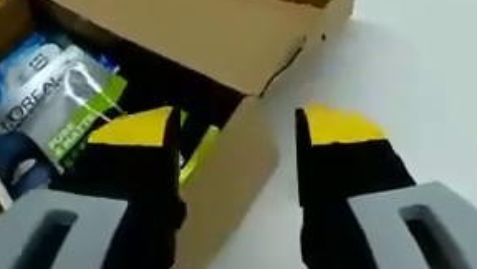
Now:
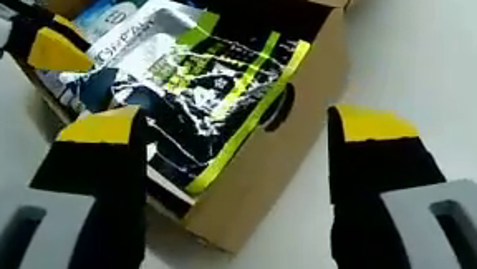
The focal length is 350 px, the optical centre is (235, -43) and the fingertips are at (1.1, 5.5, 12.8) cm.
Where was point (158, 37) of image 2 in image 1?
[67, 97]
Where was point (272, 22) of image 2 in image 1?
[185, 94]
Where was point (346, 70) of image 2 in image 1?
[275, 155]
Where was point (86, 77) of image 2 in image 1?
out of view
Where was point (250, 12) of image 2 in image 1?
[163, 78]
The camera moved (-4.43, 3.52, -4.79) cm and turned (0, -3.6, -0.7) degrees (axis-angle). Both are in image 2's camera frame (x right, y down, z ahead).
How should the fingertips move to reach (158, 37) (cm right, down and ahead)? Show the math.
In image 1: (67, 97)
Lens distortion: too large to triangulate
Estimated depth: about 26.0 cm
Right of the camera: about -5.9 cm
Down from the camera: about 6.1 cm
From the fingertips = (right, down, depth) - fingertips = (-5.9, 6.1, 26.0) - (1.1, 5.5, 12.8) = (-7.0, 0.6, 13.2) cm
Between the fingers? no
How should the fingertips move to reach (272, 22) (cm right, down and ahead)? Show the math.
In image 1: (185, 94)
Lens distortion: too large to triangulate
Estimated depth: about 24.4 cm
Right of the camera = (x - centre x) * depth / focal length = (272 - 235) * 24.4 / 350 = 2.6 cm
Down from the camera = (y - centre y) * depth / focal length = (22 - (-43)) * 24.4 / 350 = 4.5 cm
From the fingertips = (right, down, depth) - fingertips = (2.6, 4.5, 24.4) - (1.1, 5.5, 12.8) = (1.5, -1.0, 11.6) cm
Between the fingers? no
